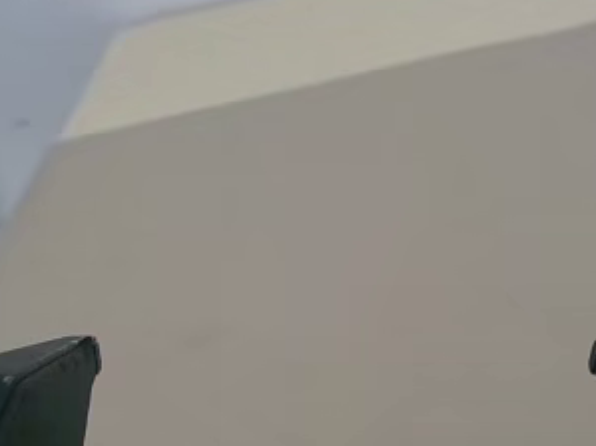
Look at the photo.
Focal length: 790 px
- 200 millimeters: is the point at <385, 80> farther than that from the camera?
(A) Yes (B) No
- A
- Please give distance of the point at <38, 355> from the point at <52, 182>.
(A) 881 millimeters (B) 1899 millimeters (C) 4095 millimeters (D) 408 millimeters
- D
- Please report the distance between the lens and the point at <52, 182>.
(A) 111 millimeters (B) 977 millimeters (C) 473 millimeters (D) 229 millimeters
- C
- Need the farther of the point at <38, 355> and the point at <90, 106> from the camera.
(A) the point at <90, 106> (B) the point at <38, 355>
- A
